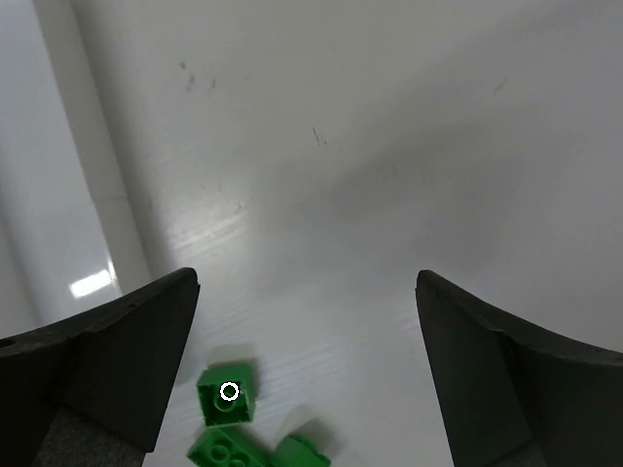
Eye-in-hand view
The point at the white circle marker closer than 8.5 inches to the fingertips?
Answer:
Yes.
